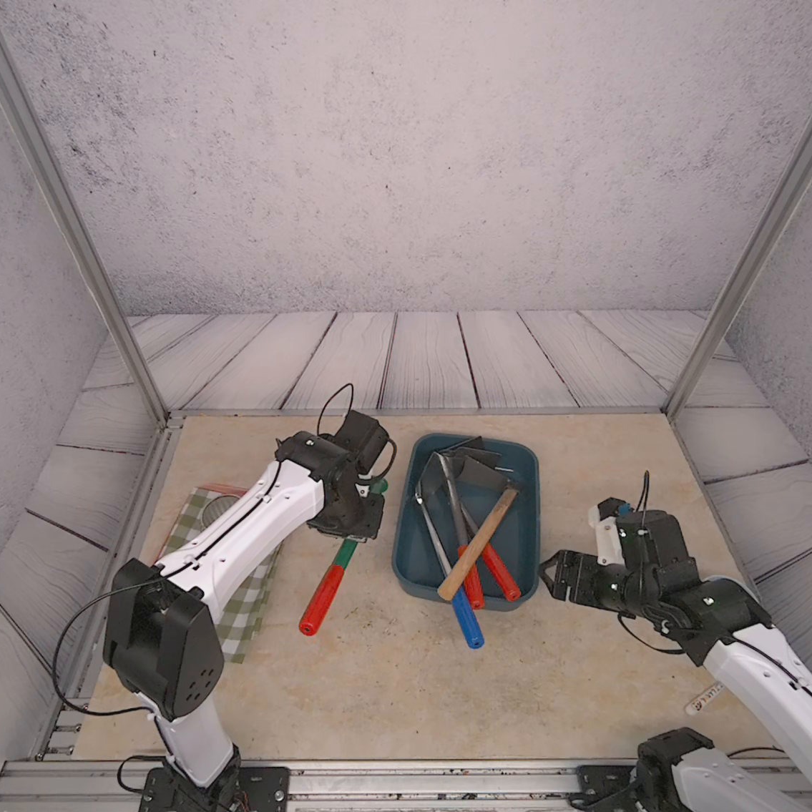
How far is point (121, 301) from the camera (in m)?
1.046
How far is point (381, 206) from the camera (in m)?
0.921
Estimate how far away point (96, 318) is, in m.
1.023
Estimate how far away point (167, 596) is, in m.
0.491
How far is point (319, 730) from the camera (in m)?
0.811
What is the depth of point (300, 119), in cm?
82.2
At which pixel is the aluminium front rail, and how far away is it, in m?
(465, 808), 0.740 m
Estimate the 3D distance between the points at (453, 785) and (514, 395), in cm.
79.7
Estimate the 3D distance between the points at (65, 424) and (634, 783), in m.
1.035
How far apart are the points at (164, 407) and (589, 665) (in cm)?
102.6
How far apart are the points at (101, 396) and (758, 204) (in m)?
1.223
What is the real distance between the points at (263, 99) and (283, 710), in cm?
91.8
